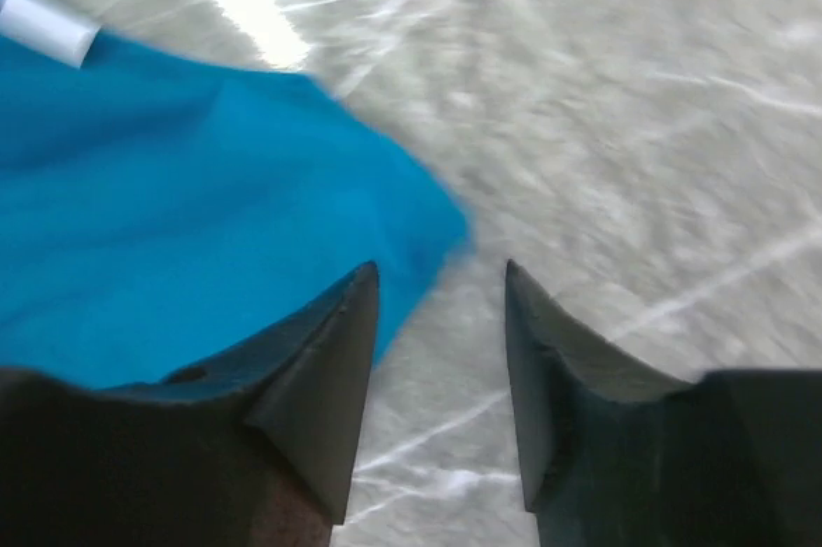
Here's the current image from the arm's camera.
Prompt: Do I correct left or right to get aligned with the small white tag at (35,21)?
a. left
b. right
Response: a.

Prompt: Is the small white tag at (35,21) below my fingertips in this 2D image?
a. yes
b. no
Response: b.

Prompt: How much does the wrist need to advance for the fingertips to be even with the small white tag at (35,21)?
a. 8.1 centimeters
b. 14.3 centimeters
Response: a.

